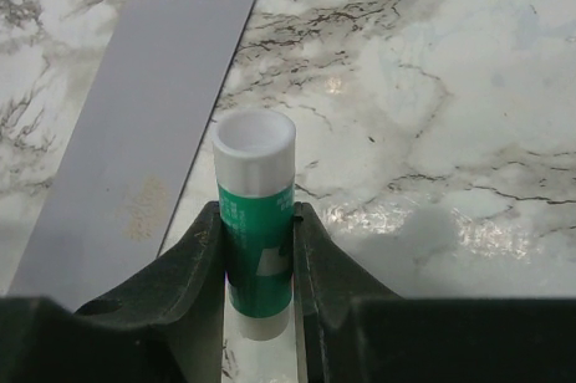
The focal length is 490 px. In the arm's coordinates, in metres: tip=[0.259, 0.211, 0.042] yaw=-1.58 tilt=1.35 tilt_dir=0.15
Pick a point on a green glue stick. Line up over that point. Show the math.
Green glue stick: at (251, 139)
Going straight down, the gripper lands at: (314, 236)
Error right in the image ≈ 0.025 m (measured in the arm's xy plane; from this camera angle, the point appears left of the landing spot)
Error up in the image ≈ 0.005 m
Image right, in the arm's axes = (cos(yaw), sin(yaw)) = (cos(-1.58), sin(-1.58)) = (-0.009, -1.000)
Image up, in the arm's axes = (-sin(yaw), cos(yaw)) = (1.000, -0.009)
Move = error right × image right + error up × image up = 0.025 × (-0.009, -1.000) + 0.005 × (1.000, -0.009) = (0.005, -0.025) m
New position = tip + move = (0.259, 0.211) + (0.005, -0.025) = (0.264, 0.186) m
Length of the move = √(0.005² + (-0.025)²) = 0.025 m
Lined up before moving (within 0.02 m)? 0.025 ≥ 0.02, so no
